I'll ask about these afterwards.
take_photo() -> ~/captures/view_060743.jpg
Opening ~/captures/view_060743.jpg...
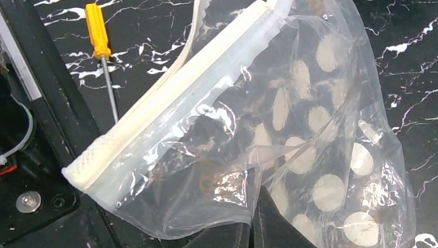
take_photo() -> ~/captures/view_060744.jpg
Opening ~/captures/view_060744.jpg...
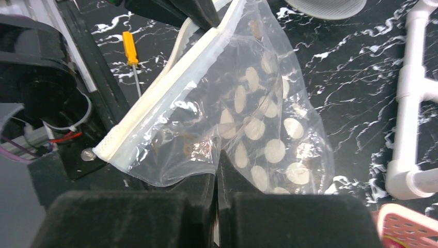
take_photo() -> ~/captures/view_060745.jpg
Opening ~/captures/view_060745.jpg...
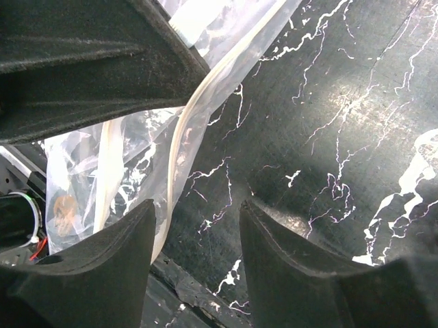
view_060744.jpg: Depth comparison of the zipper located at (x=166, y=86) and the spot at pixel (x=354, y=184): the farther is the spot at pixel (x=354, y=184).
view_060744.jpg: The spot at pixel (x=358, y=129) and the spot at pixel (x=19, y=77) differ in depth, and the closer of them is the spot at pixel (x=19, y=77).
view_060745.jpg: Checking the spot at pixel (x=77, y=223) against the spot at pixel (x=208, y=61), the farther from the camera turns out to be the spot at pixel (x=77, y=223).
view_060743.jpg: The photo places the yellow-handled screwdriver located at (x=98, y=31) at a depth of 40 centimeters.
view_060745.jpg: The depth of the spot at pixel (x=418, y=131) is 22 centimeters.
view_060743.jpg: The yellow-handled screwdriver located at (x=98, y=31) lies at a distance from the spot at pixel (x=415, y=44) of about 37 centimeters.
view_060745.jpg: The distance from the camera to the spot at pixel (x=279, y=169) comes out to 25 centimeters.
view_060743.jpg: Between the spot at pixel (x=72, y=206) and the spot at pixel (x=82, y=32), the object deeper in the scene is the spot at pixel (x=82, y=32).
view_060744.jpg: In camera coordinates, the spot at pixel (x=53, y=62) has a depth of 23 centimeters.
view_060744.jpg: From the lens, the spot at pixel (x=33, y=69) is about 21 centimeters away.
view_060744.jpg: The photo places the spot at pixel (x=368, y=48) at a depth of 43 centimeters.
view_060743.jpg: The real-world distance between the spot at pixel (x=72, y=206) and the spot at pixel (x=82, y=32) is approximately 20 centimeters.
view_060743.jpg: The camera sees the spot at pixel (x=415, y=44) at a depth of 42 centimeters.
